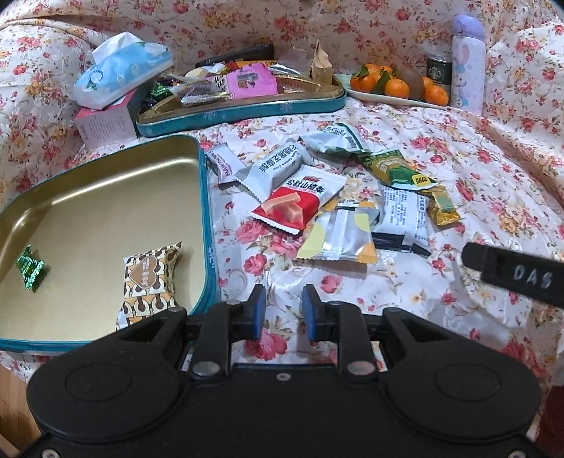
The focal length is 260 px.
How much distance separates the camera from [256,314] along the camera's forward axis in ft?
0.337

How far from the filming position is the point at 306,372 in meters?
0.059

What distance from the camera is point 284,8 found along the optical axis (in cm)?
32.4

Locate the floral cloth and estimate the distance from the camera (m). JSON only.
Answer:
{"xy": [441, 169], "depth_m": 0.249}

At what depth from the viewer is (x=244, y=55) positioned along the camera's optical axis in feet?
1.261

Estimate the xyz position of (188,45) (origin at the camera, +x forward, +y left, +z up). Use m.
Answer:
(0.386, 0.184, 0.349)

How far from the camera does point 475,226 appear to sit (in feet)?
0.650

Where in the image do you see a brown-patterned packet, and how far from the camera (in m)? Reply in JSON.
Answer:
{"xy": [150, 278], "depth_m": 0.158}

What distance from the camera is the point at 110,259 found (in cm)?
19.1

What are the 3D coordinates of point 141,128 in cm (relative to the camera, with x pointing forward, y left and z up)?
(30.8, 20.0, 14.0)

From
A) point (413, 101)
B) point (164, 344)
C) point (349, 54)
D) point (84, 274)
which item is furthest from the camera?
point (349, 54)

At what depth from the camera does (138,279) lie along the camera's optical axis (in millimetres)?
158

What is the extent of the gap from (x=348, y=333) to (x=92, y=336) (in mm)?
185

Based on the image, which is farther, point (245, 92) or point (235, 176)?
point (245, 92)

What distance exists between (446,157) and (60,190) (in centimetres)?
47.4

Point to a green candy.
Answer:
(30, 268)

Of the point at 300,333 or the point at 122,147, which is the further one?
the point at 122,147

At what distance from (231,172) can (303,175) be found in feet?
0.225

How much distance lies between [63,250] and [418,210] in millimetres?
332

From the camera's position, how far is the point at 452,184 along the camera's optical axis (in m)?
0.226
